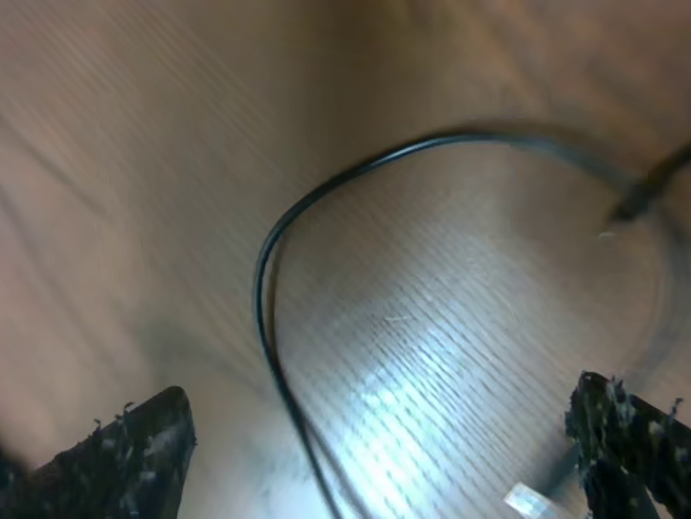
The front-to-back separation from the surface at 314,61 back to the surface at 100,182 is 6.3 centimetres.
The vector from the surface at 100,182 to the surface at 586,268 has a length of 25.9 centimetres.
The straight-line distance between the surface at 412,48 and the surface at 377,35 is 1.7 centimetres.
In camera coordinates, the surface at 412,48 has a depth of 19.3 centimetres.
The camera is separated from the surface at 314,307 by 22.3 centimetres.
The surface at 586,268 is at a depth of 17.3 centimetres.
